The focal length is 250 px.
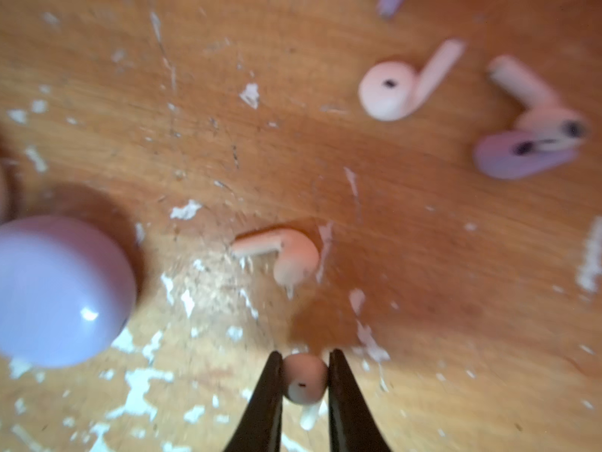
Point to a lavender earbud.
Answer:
[517, 156]

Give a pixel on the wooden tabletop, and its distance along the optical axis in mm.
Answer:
(461, 273), 98 mm

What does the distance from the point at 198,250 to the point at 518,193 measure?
0.392ft

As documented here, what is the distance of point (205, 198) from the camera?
0.09 metres

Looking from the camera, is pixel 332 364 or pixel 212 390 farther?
pixel 212 390

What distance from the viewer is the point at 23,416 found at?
4.71 inches

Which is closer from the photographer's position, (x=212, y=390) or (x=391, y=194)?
(x=391, y=194)

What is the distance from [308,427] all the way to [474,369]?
75 mm

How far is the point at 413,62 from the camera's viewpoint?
0.263ft

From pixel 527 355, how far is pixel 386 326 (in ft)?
0.20

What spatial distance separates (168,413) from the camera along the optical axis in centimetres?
11.7

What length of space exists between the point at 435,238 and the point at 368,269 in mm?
27

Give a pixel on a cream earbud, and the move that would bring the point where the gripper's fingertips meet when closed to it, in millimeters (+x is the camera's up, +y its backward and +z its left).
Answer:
(303,381), offset (-3, 6, 0)

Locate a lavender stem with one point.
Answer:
[388,6]

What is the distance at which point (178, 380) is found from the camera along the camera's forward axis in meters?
0.11

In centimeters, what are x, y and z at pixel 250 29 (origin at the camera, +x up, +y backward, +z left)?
(5.9, -7.9, 1.6)

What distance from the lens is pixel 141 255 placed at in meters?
0.10

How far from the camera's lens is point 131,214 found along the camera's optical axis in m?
0.10

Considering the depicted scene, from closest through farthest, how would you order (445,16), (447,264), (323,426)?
(445,16) → (447,264) → (323,426)

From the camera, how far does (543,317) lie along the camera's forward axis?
0.10m

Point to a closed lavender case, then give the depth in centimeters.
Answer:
(46, 291), 8.1 centimeters

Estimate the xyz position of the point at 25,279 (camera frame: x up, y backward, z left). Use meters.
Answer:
(-0.015, -0.080, 0.084)
